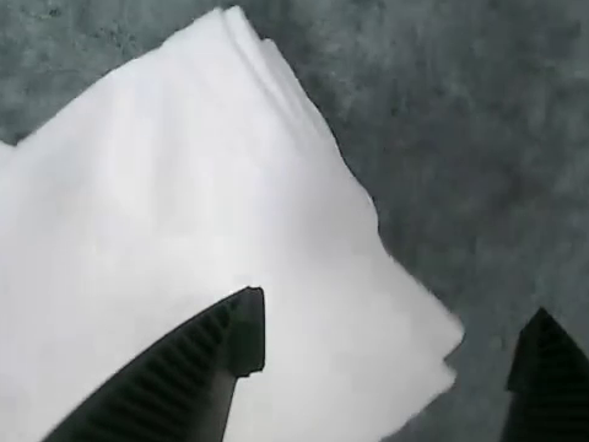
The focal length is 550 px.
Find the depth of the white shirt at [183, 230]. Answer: 0.194 meters.
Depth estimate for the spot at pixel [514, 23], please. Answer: 0.200 meters.
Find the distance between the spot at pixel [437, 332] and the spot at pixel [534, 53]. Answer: 0.109 meters.
